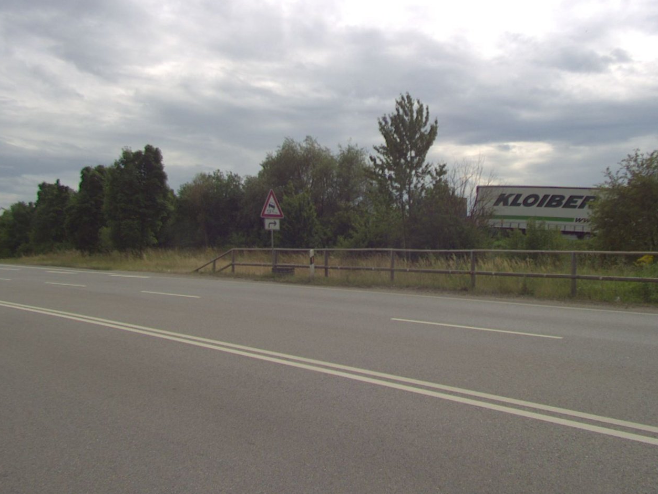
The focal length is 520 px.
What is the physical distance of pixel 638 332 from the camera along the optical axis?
26.7 ft

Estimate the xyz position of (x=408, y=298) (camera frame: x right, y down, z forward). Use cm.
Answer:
(205, 126, 1340)

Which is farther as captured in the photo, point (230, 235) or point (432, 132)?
point (230, 235)

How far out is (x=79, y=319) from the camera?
33.7ft

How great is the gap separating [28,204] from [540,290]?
2548 inches

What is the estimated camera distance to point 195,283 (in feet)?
63.5

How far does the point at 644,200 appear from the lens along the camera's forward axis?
18847mm

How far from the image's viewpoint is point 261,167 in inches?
2001

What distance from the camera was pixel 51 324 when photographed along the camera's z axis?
31.7ft

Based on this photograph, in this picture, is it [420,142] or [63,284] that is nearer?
[63,284]

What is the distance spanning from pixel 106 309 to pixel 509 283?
32.3 feet

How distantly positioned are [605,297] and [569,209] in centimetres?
2870

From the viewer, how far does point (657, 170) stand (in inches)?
732

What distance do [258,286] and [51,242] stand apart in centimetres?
4527

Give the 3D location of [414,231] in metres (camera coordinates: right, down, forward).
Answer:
(4.52, -0.82, 27.69)

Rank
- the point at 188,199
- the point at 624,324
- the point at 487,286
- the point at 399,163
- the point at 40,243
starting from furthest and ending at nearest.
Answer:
the point at 40,243 > the point at 188,199 > the point at 399,163 > the point at 487,286 > the point at 624,324

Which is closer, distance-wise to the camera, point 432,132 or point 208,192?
point 432,132

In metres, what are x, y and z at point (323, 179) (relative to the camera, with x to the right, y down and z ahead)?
(-0.43, -5.42, 43.41)

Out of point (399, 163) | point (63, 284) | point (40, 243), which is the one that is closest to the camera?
point (63, 284)

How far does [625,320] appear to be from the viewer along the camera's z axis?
30.9 feet

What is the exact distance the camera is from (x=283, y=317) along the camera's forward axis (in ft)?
33.7

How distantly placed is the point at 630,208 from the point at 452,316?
1250 cm

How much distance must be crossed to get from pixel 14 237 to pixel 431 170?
172 ft
